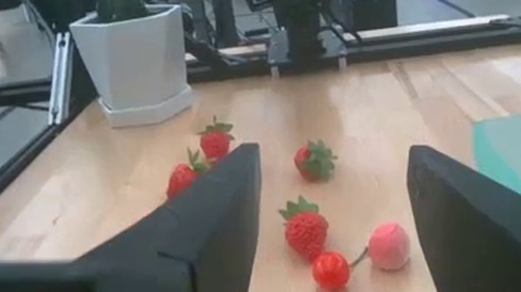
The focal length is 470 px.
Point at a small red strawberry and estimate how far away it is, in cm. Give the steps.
Location: (315, 159)
Opposite edges: (301, 148), (330, 176)
Size in pixels = √((330 − 301)² + (176 − 148)²) = 40 px
Physical size ≈ 3.9 cm
Distance from the camera = focal length × physical size / size in pixels = 470 × 3.9 / 40 = 45.8 cm
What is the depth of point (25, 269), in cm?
3.5
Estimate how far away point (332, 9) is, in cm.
70.4
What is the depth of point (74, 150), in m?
0.592
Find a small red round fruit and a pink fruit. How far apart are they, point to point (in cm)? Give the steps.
Small red round fruit: at (331, 266), depth ≈ 31.6 cm
Pink fruit: at (389, 241), depth ≈ 33.0 cm
Gap across the image ≈ 4.4 cm
Depth gap = 33.0 − 31.6 = 1.4 cm
Straight-line distance = √(gap across the image² + depth gap²) = √(4.4² + 1.4²) = 4.6 cm
